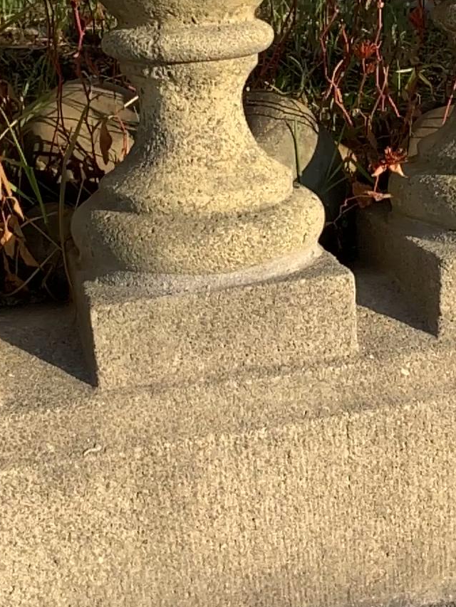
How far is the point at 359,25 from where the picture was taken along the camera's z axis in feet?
3.30

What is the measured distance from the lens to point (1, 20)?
0.97 meters

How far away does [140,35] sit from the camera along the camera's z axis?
803 mm

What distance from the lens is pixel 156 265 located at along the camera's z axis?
0.79 metres

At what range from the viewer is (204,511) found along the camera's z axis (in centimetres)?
79

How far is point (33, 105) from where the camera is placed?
989mm

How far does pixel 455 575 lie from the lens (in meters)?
0.86

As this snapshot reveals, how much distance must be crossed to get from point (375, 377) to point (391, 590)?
0.17m

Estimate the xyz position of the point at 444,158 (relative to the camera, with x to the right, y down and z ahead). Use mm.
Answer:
(168, -113, 876)

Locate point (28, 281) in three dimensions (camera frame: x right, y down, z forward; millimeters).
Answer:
(-163, -18, 934)

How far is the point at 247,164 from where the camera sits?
811mm

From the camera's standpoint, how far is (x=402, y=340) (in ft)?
2.71

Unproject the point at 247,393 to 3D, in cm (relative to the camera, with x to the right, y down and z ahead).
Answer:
(1, 6, 79)
